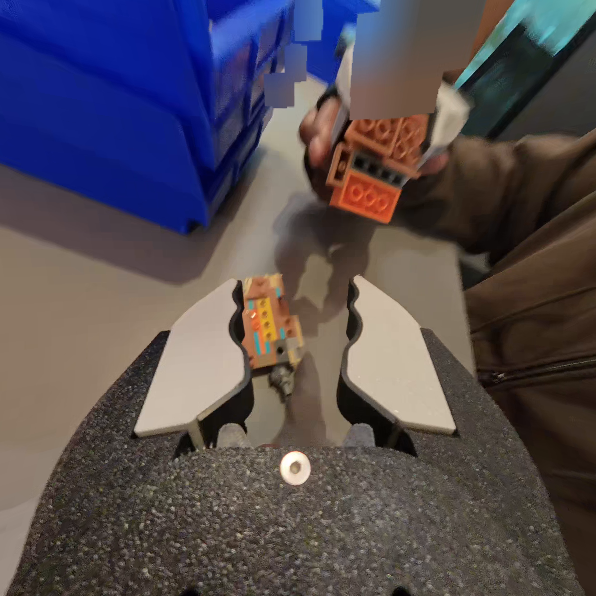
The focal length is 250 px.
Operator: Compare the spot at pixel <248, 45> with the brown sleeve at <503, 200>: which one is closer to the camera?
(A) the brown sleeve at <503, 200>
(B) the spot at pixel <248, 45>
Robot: (B)
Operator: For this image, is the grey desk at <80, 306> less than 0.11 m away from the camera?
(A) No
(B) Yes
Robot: (A)
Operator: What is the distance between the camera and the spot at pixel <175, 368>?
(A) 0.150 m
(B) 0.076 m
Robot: (B)
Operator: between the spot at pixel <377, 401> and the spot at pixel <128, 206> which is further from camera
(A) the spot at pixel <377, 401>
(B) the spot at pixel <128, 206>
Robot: (B)
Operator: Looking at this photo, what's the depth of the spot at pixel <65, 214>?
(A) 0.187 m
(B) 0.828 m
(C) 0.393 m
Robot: (A)
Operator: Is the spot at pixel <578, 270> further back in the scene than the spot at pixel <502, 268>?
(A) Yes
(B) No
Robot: (B)
